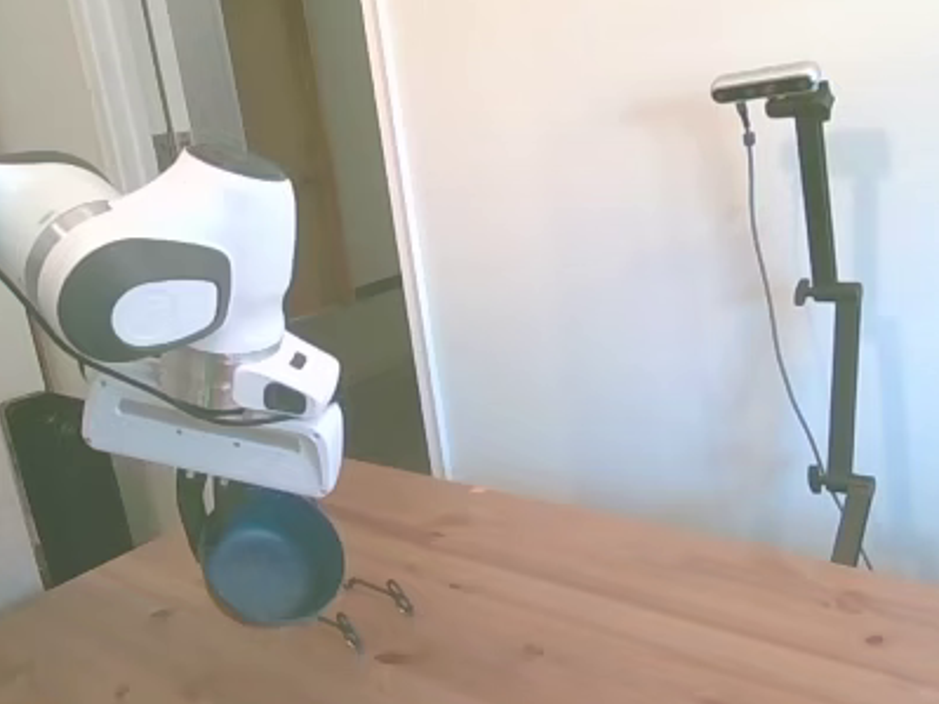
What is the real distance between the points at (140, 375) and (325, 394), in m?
0.14
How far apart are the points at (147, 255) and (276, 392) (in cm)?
14.8
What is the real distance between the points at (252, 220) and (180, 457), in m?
0.22
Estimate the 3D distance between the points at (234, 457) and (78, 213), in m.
0.23
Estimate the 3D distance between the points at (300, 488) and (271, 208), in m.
0.23
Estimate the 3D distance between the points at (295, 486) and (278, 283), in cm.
16.8
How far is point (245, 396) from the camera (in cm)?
66.3
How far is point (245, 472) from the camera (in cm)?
71.7
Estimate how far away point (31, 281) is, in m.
0.56
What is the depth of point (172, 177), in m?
0.59
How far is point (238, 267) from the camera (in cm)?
61.5
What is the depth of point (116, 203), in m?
0.58
